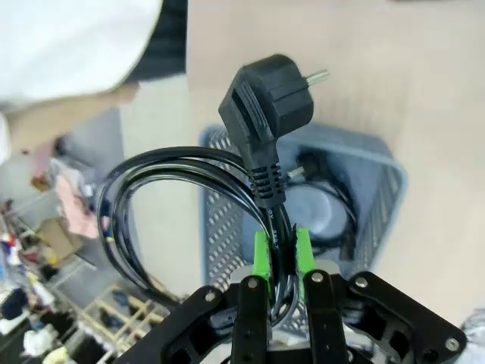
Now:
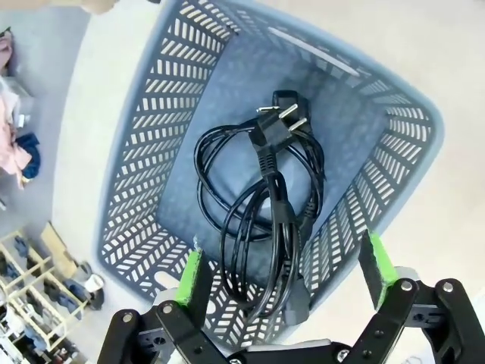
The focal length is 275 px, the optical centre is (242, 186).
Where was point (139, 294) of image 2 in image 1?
hidden
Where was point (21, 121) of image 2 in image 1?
[89, 191]
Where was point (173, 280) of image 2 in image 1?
hidden
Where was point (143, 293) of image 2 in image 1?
hidden
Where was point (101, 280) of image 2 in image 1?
hidden
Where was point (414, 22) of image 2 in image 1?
[384, 55]
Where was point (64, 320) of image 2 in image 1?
hidden
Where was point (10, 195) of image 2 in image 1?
[97, 255]
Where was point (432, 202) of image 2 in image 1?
[442, 193]
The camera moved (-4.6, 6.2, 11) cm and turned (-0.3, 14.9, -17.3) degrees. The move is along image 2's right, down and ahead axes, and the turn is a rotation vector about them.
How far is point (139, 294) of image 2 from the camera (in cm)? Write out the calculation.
Match in image 1: hidden, so can't triangulate
Estimated depth: about 27.9 cm
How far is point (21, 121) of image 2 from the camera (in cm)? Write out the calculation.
Match in image 1: (89, 191)
Lens distortion: too large to triangulate
Estimated depth: about 161.3 cm
